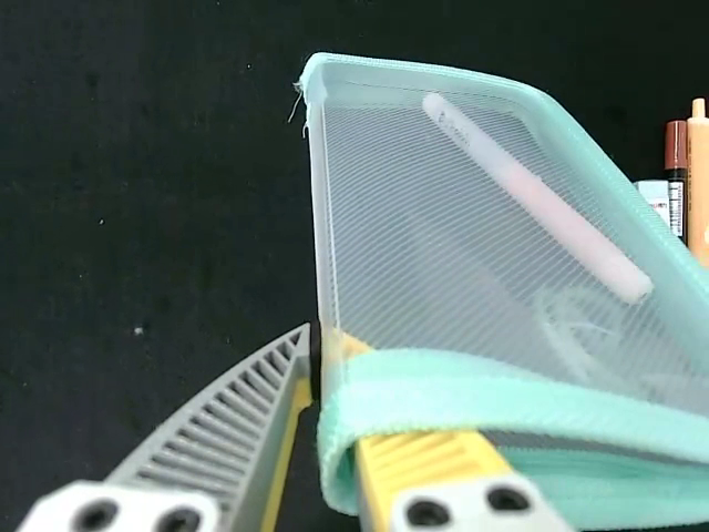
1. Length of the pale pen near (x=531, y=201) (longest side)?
12.3 centimetres or so.
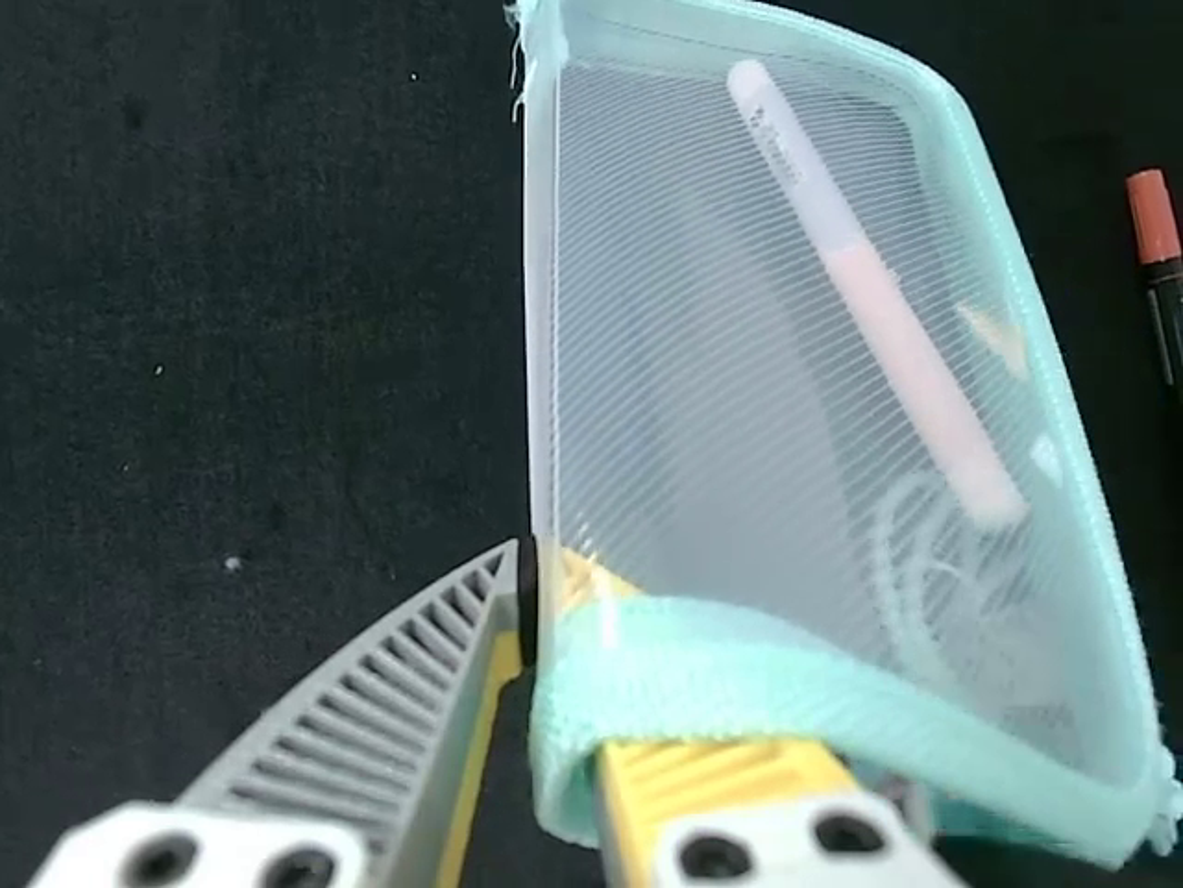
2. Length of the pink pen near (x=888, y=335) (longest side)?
12.2 centimetres or so.
